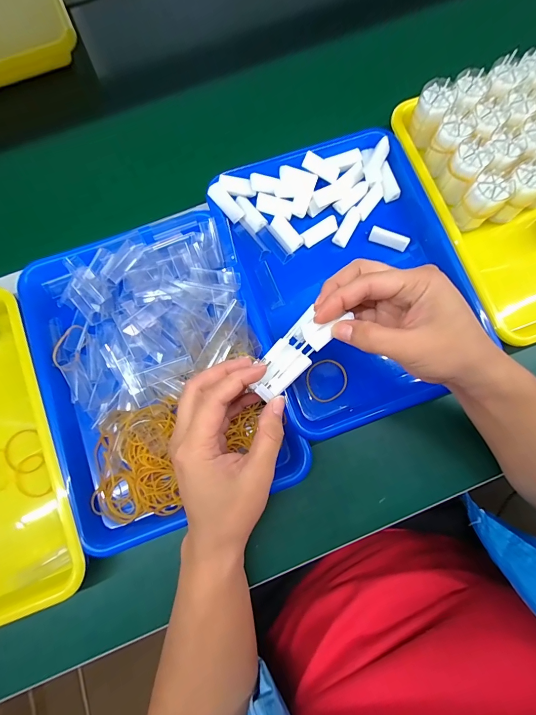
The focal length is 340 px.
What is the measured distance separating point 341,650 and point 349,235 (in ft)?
1.445

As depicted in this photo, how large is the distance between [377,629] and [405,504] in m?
0.123

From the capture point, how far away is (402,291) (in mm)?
272

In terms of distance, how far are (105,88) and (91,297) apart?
132.5 centimetres

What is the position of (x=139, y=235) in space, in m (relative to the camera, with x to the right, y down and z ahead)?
(-0.147, -0.139, 0.396)

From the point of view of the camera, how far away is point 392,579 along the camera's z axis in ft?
1.135

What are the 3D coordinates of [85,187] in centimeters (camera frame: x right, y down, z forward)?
(-43.7, -40.5, 83.6)

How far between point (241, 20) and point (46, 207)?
1.037 m

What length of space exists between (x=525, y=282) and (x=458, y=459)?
0.295 metres

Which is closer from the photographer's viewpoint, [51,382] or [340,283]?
[340,283]

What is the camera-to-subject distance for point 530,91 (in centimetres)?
39.9

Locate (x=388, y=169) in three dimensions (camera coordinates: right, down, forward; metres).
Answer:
(0.150, -0.231, 0.431)

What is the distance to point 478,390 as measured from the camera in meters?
0.284

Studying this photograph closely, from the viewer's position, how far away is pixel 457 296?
27.0 cm

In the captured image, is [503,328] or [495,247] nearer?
[503,328]

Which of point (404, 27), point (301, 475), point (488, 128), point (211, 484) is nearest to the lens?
point (211, 484)

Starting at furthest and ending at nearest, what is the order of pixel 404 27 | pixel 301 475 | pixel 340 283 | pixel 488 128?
pixel 404 27, pixel 488 128, pixel 301 475, pixel 340 283

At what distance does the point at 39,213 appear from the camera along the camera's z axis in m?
0.759

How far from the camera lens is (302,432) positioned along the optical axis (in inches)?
13.88

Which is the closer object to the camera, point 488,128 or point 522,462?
point 522,462

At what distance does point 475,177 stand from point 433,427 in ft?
0.922

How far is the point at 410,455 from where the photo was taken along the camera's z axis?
38.3 cm

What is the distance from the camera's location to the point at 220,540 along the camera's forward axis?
0.264 m
